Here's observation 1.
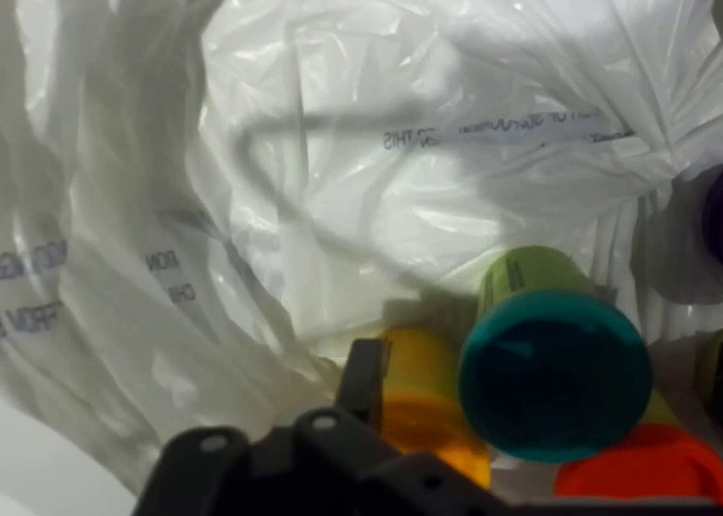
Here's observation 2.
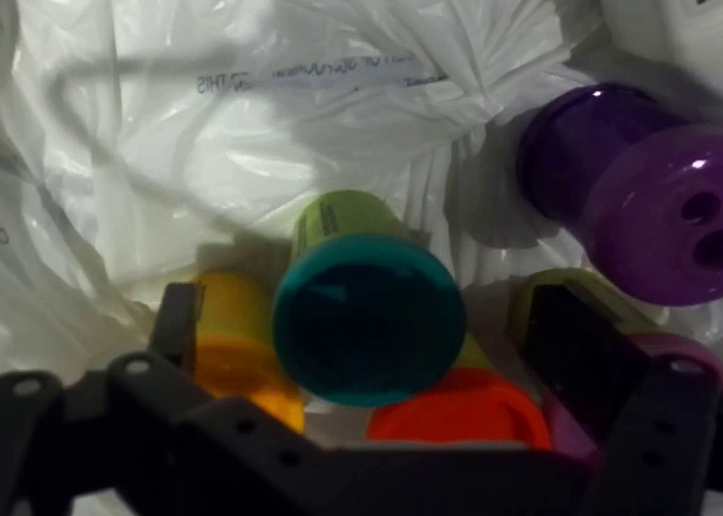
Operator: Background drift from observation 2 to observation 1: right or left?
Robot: right
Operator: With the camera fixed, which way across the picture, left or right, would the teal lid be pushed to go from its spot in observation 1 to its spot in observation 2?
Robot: left
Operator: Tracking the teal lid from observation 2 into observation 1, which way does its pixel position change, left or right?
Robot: right
